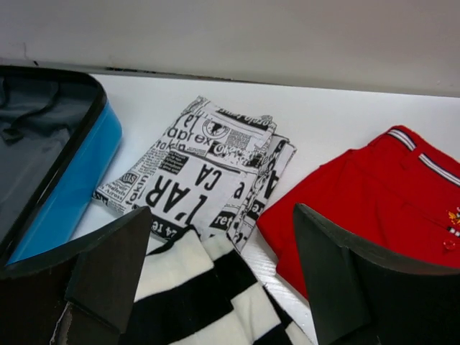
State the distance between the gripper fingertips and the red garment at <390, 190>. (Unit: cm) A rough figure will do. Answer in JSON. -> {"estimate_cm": 33}
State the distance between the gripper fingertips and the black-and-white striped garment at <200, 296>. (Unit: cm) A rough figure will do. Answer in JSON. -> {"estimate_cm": 23}
